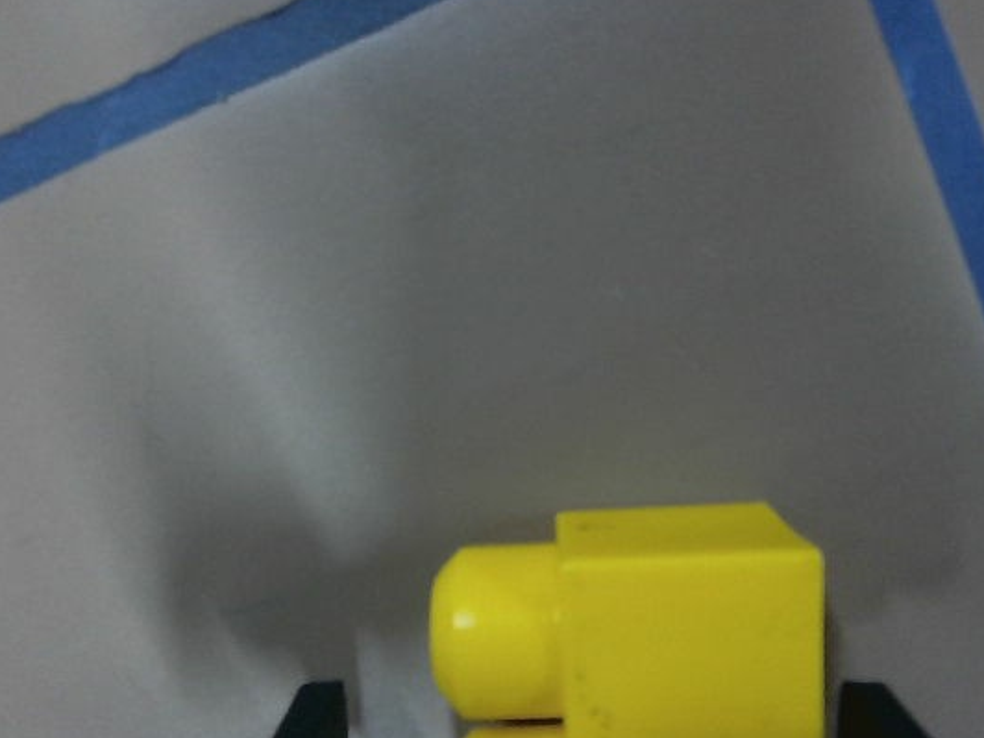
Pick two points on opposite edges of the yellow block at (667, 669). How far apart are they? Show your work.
Actual size ≈ 5.9 cm
Edges: (435, 669), (822, 669)
Size in pixels = 822 - 435 = 387 px
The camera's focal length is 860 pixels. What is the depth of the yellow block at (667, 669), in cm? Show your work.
Distance = focal length × actual size / size in pixels = 860 × 5.9 / 387 = 13.1 cm
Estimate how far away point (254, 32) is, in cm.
14.6
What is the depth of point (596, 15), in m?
0.146
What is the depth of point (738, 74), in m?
0.148
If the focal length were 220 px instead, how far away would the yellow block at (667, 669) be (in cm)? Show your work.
Distance = focal length × actual size / size in pixels = 220 × 5.9 / 387 = 3.4 cm
